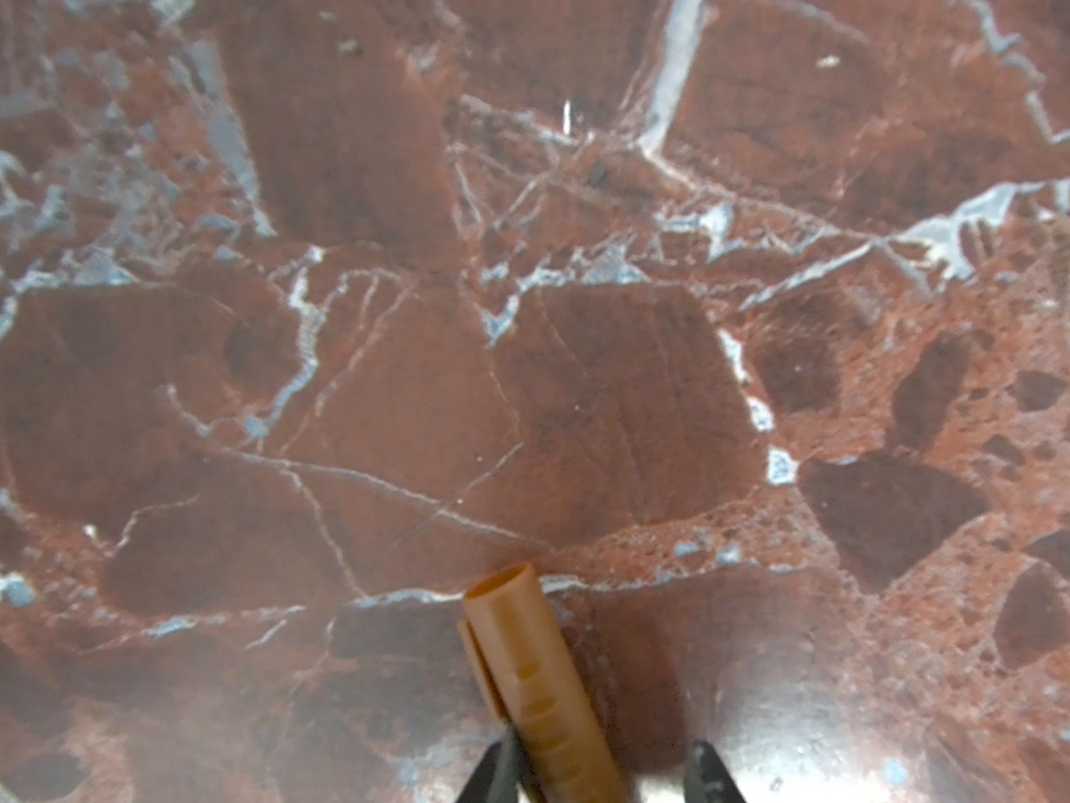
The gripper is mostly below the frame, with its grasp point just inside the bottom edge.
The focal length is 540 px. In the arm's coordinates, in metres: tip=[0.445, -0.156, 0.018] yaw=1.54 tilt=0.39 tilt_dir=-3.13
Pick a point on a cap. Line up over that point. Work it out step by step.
Cap: pixel (553, 731)
Spot straight below the gripper: (595, 779)
Error right in the image ~ -0.006 m
Error up in the image ~ 0.010 m
Image right, in the arm's axes = (cos(yaw), sin(yaw)) = (cos(1.54), sin(1.54)) = (0.031, 1.000)
Image up, in the arm's axes = (-sin(yaw), cos(yaw)) = (-1.000, 0.031)
Move = error right * image right + error up * image up = -0.006 * (0.031, 1.000) + 0.010 * (-1.000, 0.031) = (-0.010, -0.006) m
Target = tip + move = (0.445, -0.156) + (-0.010, -0.006) = (0.435, -0.162) m
Distance to move = sqrt((-0.010)**2 + (-0.006)**2) = 0.012 m
Lined up to begin with (within 0.02 m)? 0.012 < 0.02, so yes
